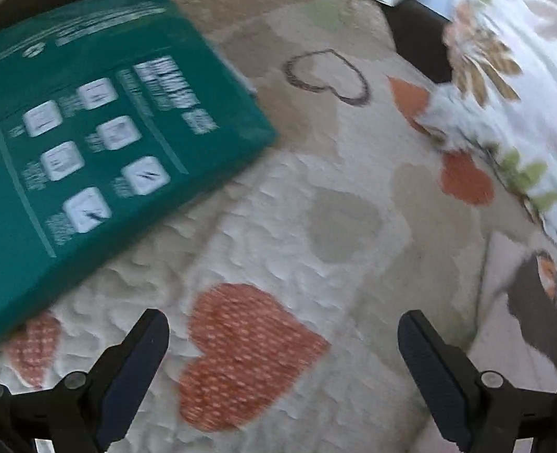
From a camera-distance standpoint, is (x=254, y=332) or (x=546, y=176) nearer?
(x=254, y=332)

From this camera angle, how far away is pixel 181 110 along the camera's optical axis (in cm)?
19.2

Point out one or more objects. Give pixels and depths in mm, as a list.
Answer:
- green plastic package (53, 135): 146 mm
- quilt (341, 167): 271 mm

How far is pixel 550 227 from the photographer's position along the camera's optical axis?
31.9 cm

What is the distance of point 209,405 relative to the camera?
0.153 metres

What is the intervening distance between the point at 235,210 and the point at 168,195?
0.058 metres

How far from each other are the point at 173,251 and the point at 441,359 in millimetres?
161

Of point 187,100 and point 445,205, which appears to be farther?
point 445,205

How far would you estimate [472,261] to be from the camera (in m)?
0.267

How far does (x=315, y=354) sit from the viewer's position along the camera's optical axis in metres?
0.175

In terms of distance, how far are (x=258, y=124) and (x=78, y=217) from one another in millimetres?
136

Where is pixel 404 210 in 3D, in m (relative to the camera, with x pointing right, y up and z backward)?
(0.111, 0.014, -0.267)

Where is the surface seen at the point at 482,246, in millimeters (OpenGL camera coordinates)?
(209, -20, -279)

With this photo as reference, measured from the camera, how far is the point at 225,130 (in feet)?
0.669

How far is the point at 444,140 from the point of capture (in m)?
0.322

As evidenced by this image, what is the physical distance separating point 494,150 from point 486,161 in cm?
1.9

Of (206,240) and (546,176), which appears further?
(546,176)

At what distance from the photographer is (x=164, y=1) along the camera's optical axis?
210 millimetres
